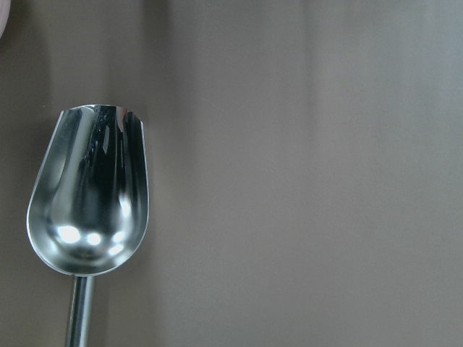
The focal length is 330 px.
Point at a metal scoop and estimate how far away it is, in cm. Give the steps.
Pixel: (87, 212)
Edge pixels: (28, 209), (141, 240)
Span in the image = sqrt((141 - 28)^2 + (240 - 209)^2) = 117 px
Actual span ≈ 9.4 cm
Depth = focal length * actual span / span in the image = 330 * 9.4 / 117 = 26.5 cm
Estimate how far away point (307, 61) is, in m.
0.318
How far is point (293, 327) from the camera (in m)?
0.340
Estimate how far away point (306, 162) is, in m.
0.326
